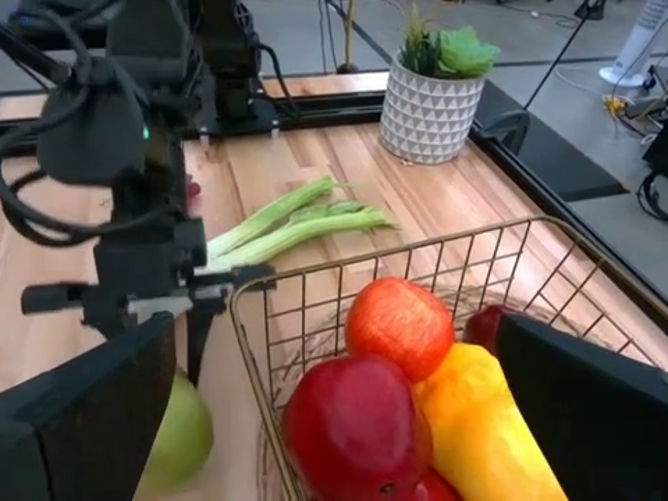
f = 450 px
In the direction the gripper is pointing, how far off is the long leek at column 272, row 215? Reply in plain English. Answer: Moving straight along its axis, the tool tip reaches the level of the long leek at column 272, row 215 after 39.5 cm.
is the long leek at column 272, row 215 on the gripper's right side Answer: No
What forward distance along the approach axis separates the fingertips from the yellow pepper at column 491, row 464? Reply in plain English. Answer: Ignoring sideways offset, the yellow pepper at column 491, row 464 is ahead of the fingertips along the gripper's axis by 8.8 cm.
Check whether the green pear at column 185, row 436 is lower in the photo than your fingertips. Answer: Yes.
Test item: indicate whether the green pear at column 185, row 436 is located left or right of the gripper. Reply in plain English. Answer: Relative to the end effector, the green pear at column 185, row 436 falls on the left.
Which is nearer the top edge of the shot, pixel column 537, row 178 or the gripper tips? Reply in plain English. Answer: Pixel column 537, row 178 is nearer the top of the shot than the gripper tips.
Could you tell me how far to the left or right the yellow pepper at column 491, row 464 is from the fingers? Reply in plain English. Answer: Centering the tool tip on the yellow pepper at column 491, row 464 calls for a sideways translation of 9.1 cm right.
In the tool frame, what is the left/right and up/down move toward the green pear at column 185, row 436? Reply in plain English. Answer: To line the gripper up with the green pear at column 185, row 436 in its own frame, it should move 8.6 cm left and 15.8 cm down.
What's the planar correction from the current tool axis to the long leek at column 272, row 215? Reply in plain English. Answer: To center the long leek at column 272, row 215 on the tool axis, the gripper moves 4.4 cm left and 8.2 cm down.
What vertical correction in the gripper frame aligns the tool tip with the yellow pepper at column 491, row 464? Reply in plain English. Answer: The up/down move of the end effector in its own frame that lines it up with the yellow pepper at column 491, row 464 is 13.2 cm down.
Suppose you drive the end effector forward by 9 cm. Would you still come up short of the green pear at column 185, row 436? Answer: Yes
